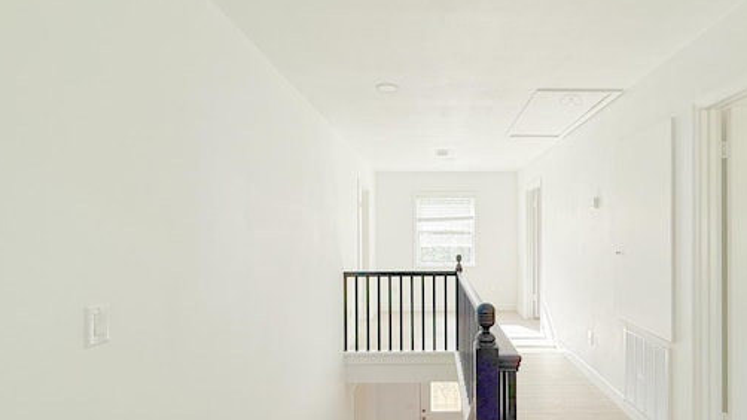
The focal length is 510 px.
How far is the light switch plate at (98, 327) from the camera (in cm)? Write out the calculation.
Opposite edges: (96, 306), (96, 345)
Real size ≈ 12.4 cm
Size in the image = 345 − 306 = 39 px
Depth = focal length × real size ÷ size in the image = 510 × 12.4 ÷ 39 = 162.2 cm
